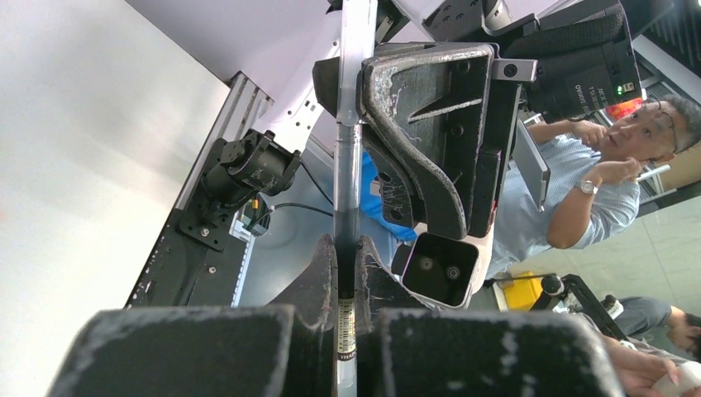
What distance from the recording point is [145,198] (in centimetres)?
46.0

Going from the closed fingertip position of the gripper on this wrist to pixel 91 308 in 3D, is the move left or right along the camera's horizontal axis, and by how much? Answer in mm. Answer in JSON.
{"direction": "left", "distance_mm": 266}

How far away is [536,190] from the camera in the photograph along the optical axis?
813mm

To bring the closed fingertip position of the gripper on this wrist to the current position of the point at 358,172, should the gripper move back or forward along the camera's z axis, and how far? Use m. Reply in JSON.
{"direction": "back", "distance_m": 0.027}

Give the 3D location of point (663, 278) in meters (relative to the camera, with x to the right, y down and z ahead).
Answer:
(2.999, 0.756, 3.391)

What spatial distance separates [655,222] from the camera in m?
3.45

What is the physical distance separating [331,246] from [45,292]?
0.36m

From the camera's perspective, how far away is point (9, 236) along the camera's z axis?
0.34 m

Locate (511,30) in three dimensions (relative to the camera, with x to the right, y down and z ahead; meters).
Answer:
(0.106, -0.113, 0.234)

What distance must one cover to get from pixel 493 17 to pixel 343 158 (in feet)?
0.71

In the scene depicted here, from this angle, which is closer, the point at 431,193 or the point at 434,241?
the point at 431,193

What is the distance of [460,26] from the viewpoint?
0.27m

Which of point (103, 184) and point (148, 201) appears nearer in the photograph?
point (103, 184)

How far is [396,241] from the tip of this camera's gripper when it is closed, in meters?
0.81

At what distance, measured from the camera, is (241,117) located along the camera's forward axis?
681mm

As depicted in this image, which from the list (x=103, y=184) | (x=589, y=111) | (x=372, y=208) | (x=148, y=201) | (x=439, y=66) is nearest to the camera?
(x=439, y=66)

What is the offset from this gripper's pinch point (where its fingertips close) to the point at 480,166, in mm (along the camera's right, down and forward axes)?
(68, -35, 34)

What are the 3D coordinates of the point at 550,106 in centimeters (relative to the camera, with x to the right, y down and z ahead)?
(12.4, -5.8, 22.0)

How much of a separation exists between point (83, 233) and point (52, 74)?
0.21m

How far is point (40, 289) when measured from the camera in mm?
336

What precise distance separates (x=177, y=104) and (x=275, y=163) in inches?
9.39

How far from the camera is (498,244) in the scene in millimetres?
1171

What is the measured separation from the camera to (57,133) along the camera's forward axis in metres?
0.41

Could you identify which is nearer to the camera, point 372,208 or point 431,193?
point 431,193

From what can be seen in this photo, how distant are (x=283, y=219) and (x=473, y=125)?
1.687 feet

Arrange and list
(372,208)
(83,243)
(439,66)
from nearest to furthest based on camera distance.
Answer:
1. (439,66)
2. (83,243)
3. (372,208)

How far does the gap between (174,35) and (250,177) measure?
0.42 m
